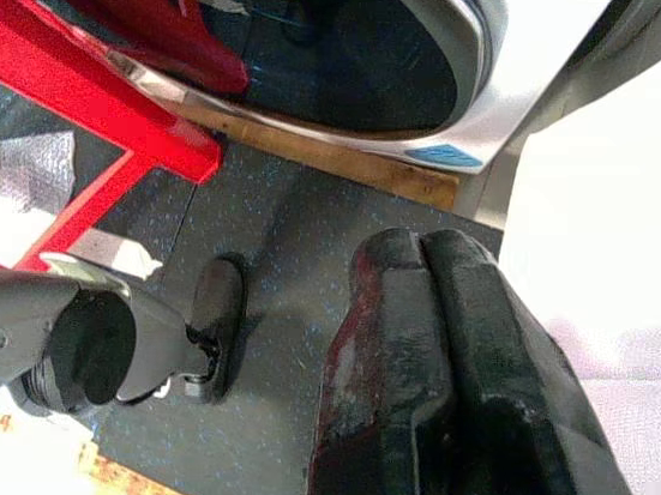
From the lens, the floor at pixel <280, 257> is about 671 millimeters away.
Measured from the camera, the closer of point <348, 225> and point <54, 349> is point <54, 349>.
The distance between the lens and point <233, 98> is 655 millimeters.
